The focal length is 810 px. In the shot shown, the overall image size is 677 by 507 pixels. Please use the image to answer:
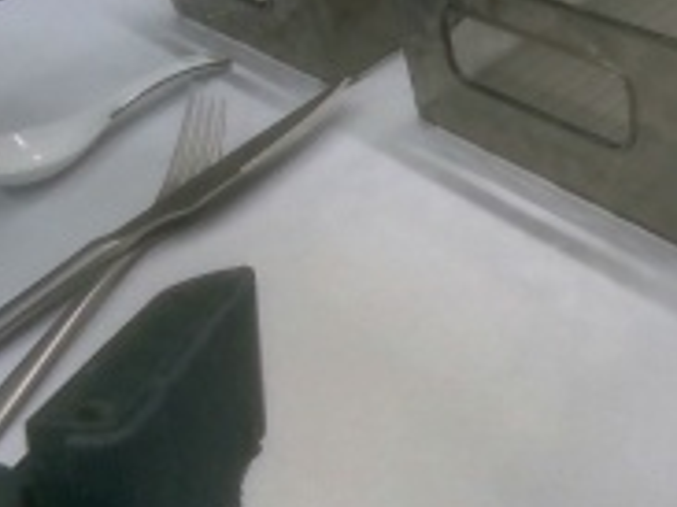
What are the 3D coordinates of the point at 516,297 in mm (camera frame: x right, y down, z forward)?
(58, 14, 256)

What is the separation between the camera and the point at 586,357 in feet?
0.762

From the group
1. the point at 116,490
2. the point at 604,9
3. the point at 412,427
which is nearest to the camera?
the point at 116,490

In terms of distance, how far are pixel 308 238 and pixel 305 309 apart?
1.40 inches

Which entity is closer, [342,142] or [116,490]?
[116,490]

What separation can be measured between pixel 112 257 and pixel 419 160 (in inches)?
4.79

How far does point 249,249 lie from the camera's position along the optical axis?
1.001ft

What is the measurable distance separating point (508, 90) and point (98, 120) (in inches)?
7.77

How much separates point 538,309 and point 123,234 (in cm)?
15.9

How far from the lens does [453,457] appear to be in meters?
0.220

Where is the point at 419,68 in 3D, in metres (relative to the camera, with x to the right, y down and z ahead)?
(0.033, -0.073, 0.316)

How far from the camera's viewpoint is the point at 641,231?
10.35 inches

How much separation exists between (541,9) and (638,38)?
0.036 meters

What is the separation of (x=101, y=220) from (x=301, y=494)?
0.541 ft

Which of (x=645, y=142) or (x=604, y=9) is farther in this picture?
(x=604, y=9)

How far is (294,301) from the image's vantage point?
280mm

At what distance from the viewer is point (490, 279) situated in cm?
26.5

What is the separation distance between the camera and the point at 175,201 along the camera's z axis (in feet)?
1.060

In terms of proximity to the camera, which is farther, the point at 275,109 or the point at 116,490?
the point at 275,109

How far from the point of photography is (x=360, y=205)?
0.309 metres

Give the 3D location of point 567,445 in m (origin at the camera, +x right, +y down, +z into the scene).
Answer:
(0.063, 0.053, 0.213)

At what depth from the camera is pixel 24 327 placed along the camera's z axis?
0.997 feet

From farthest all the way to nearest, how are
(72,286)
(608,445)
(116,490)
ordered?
(72,286) → (608,445) → (116,490)
